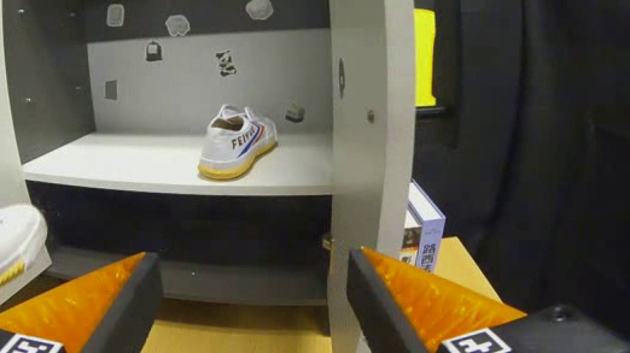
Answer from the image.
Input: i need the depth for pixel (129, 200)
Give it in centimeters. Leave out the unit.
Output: 80.6
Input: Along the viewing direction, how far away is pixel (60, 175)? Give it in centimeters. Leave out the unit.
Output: 47.9
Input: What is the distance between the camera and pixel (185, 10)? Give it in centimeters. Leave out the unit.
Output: 63.2
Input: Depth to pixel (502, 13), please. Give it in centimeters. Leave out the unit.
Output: 93.7
